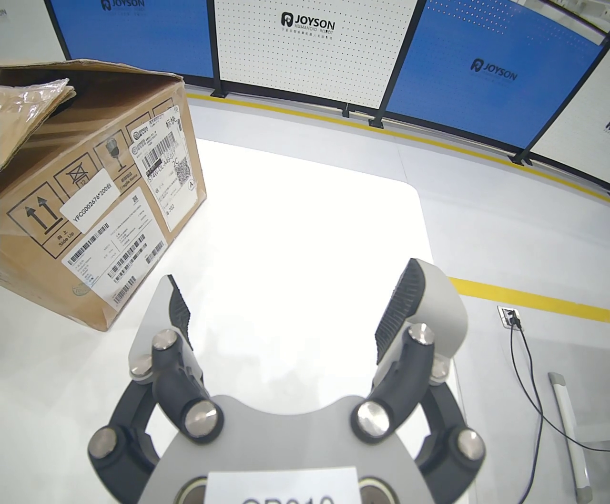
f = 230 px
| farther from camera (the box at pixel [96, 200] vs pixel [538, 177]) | pixel [538, 177] |
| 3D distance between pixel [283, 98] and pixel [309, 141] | 72 cm |
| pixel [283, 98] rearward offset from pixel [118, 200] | 188 cm |
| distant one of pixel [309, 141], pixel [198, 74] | pixel [198, 74] |
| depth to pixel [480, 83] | 175 cm |
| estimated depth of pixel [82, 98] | 21 cm |
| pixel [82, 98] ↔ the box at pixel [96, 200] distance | 12 cm |
